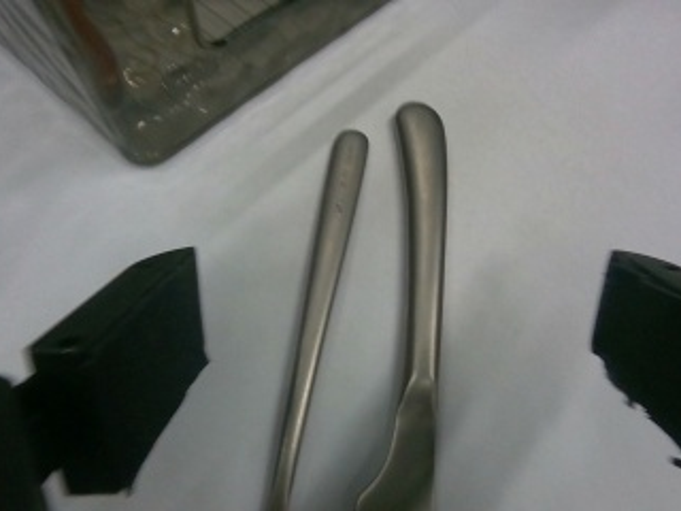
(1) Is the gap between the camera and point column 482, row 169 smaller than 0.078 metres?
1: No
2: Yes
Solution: 1
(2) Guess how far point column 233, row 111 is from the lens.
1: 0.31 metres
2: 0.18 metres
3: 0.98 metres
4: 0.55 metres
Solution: 2
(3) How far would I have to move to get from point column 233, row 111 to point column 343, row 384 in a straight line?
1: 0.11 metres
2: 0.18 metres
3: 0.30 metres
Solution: 1
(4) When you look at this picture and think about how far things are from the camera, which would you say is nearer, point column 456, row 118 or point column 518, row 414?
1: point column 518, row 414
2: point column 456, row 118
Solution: 1
